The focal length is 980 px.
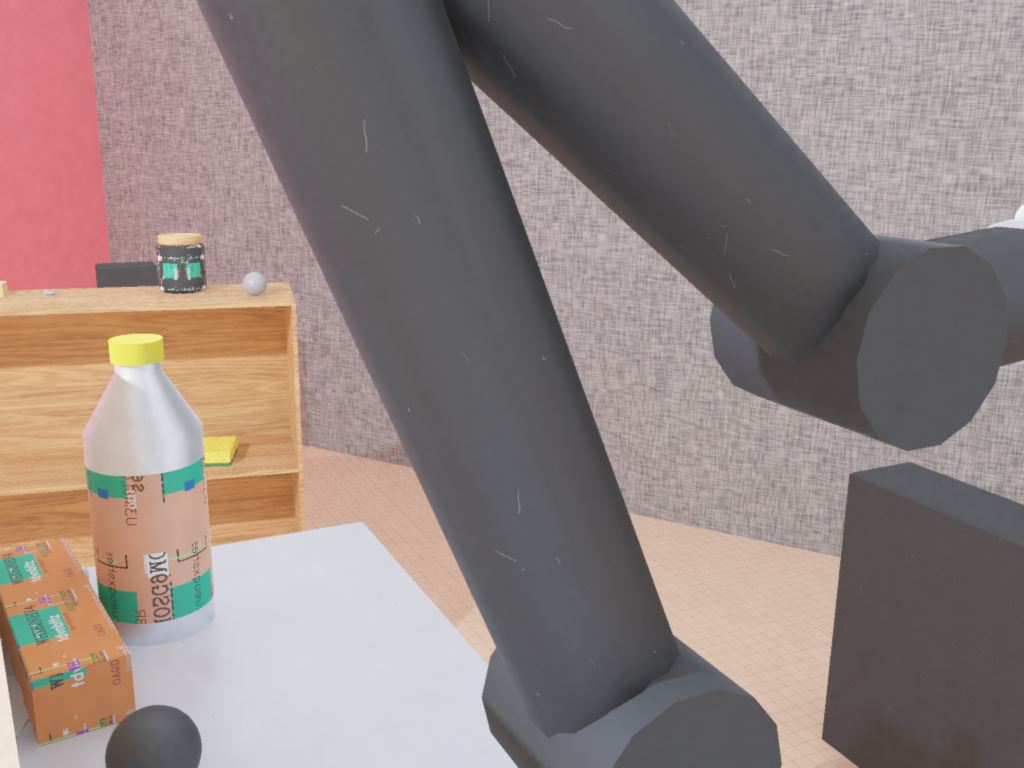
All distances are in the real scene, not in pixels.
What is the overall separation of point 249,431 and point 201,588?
1396 mm

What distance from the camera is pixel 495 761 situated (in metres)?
0.491

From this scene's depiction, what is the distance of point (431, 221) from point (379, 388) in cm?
4.9

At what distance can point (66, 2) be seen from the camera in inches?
152.83

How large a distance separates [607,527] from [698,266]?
0.080 m

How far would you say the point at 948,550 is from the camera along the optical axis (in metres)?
1.703

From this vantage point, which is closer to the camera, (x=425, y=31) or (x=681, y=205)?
(x=425, y=31)

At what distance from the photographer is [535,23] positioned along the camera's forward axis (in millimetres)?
219

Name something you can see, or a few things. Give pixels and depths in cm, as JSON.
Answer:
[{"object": "bottle", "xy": [148, 500], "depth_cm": 57.3}]

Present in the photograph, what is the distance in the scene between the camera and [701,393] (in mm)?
3037

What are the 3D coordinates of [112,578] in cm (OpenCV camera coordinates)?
(-24.0, 11.7, 58.7)

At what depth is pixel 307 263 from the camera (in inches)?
145.42

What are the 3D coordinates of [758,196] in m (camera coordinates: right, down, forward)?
(0.066, -0.050, 0.260)

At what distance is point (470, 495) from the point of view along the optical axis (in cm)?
23.7

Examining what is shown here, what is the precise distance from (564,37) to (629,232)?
2.866 m

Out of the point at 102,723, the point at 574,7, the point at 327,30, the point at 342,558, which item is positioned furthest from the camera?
the point at 342,558

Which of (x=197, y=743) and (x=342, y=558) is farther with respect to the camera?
(x=342, y=558)

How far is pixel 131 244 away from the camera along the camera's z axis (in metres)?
4.140
